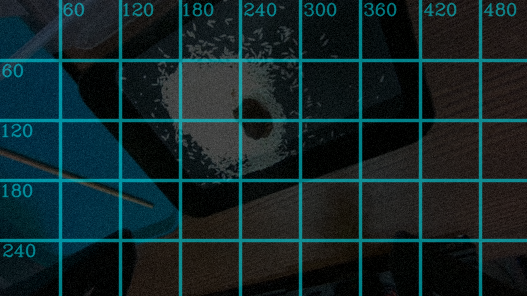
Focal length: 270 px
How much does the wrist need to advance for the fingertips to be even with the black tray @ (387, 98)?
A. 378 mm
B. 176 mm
B.
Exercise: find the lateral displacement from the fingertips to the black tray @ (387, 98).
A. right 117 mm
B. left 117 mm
A.
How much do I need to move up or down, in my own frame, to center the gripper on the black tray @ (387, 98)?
up 9 mm
